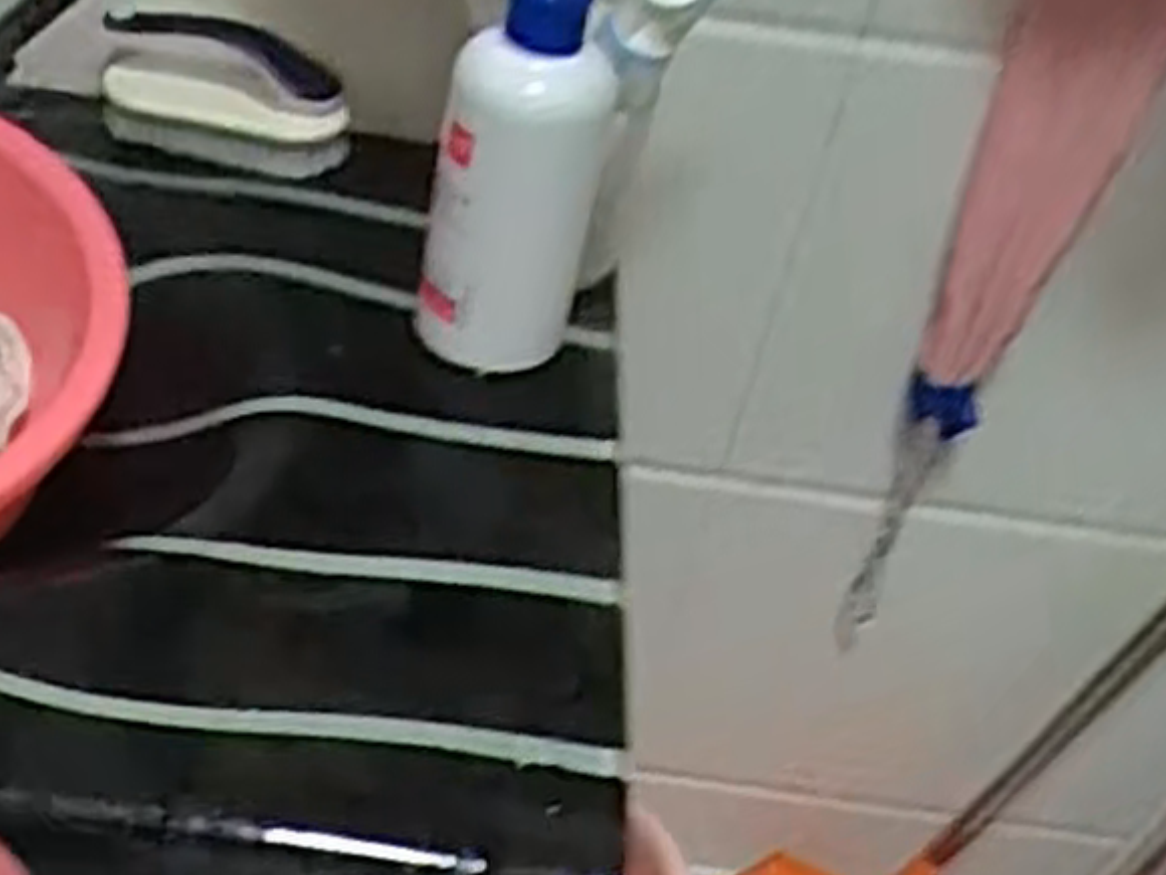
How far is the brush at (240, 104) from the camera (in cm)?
83.5
